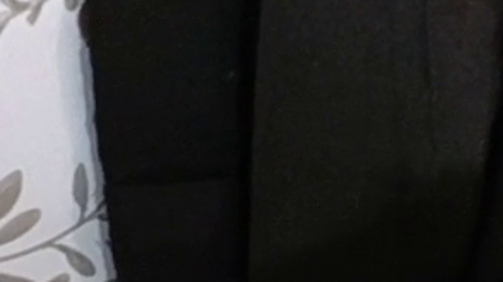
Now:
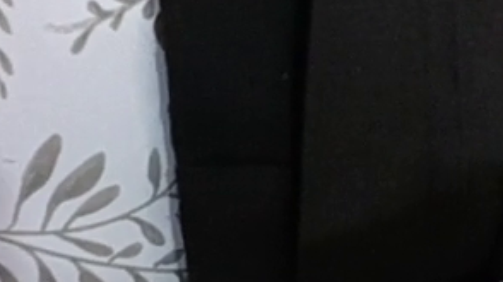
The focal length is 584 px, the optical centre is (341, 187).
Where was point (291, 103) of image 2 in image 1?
[238, 107]
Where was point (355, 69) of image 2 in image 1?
[311, 65]
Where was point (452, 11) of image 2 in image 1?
out of view
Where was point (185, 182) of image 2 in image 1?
[116, 201]
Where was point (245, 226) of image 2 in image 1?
[186, 252]
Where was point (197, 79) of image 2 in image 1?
[127, 81]
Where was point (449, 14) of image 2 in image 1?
[418, 1]
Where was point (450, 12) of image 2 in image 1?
[420, 0]
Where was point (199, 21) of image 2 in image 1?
[129, 12]
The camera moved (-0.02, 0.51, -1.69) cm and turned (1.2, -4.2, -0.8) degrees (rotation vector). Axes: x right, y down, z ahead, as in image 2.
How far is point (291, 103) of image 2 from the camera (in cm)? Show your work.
Same point in image 1: (238, 107)
Lens distortion: small
With the camera's turn undone = (238, 107) rotated by (-1.2, 4.2, 0.8) degrees = (283, 119)
Parallax in y = 119 - 103 = 16 px
Pixels from centre = 119 - 187 = -68 px
Depth = (focal length × move down - pixels from centre × move ahead) / parallax = (584 × 0.51 - (-68) × (-1.69)) / 16 = (297.84 - 114.92) / 16 = 182.92 / 16 = 11.4 cm
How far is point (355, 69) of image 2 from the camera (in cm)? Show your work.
Same point in image 1: (311, 65)
Lens distortion: small
With the camera's turn undone = (311, 65) rotated by (-1.2, 4.2, 0.8) degrees = (355, 78)
Parallax in y = 78 - 69 = 9 px, too small to triangulate
Depth ≈ 12.4 cm
